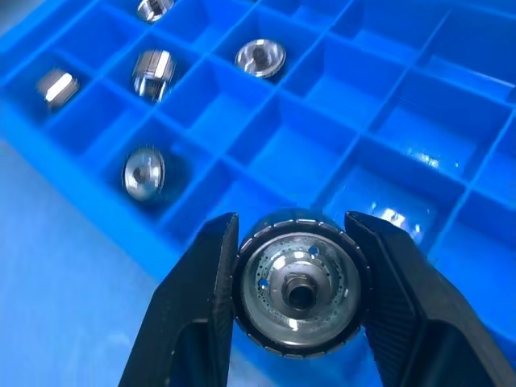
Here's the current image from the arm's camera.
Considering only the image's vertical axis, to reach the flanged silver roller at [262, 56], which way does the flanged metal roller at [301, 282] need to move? Up
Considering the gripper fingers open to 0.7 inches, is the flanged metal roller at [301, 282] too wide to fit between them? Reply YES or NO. YES
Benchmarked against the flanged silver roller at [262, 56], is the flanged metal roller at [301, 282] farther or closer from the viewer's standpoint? Closer
